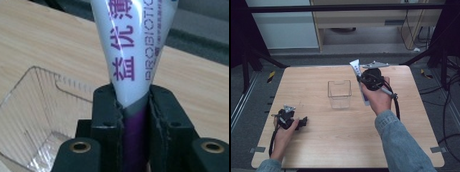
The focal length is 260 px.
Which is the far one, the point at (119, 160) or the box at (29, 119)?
box at (29, 119)
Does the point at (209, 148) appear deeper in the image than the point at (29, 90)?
No.
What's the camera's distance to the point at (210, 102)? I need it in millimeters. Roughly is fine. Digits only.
385
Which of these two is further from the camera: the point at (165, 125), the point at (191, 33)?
point at (191, 33)
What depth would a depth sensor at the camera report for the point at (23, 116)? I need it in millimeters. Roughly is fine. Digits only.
277
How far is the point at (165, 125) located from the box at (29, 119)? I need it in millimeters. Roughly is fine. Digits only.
241
